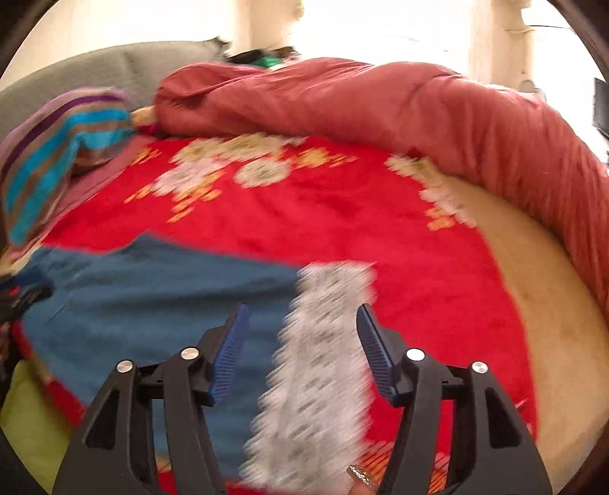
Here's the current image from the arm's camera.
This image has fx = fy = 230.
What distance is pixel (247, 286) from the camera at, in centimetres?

21.7 centimetres.

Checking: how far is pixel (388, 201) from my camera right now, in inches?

13.9 inches.

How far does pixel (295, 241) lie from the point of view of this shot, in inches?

11.6 inches.

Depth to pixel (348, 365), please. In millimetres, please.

155 millimetres.

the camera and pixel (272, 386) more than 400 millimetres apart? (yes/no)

No.

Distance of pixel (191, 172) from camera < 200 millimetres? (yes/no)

No.

